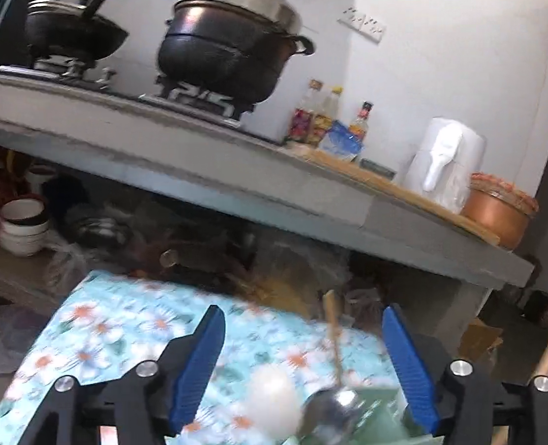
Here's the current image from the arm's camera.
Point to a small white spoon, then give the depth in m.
I can't tell, because I don't see any small white spoon.
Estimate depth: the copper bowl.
0.583 m.
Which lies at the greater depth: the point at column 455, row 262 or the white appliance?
The white appliance.
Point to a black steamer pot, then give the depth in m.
column 229, row 50, 0.469 m
